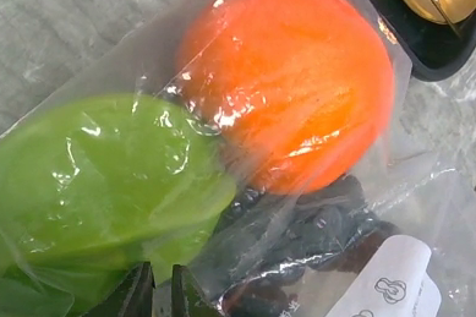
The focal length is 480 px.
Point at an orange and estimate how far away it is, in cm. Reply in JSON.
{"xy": [282, 64], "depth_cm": 13.9}
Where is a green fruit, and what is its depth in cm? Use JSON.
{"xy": [104, 184], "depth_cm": 14.1}
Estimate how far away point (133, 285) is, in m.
0.124
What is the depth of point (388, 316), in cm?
16.6
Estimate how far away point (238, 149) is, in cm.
14.9
